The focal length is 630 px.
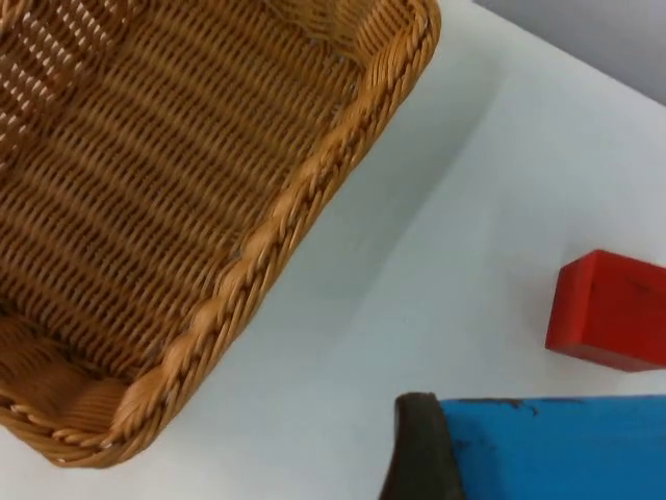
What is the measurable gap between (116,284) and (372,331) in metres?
0.143

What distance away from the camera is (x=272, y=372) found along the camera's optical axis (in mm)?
351

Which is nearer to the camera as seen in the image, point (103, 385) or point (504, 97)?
point (103, 385)

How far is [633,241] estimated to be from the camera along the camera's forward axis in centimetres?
37.5

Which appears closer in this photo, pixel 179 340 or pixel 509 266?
pixel 179 340

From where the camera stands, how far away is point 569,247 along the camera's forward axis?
37.3 centimetres

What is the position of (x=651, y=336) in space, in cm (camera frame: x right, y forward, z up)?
(15.7, 31.4, -3.4)

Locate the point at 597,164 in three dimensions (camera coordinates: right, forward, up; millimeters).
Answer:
(160, 385, 63)

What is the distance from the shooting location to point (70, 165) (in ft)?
1.182

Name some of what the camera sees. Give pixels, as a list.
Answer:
- blue cube [552, 446]

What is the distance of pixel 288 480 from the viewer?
0.340m

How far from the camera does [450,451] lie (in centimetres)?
9.4

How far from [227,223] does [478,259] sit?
14.6cm

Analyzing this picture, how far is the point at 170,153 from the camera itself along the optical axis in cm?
36.5

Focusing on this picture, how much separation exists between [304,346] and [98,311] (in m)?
0.112

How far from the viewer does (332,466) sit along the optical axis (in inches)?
13.46

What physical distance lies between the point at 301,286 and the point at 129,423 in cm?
12.4

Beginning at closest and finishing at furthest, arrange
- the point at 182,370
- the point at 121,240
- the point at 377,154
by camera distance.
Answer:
the point at 182,370
the point at 121,240
the point at 377,154
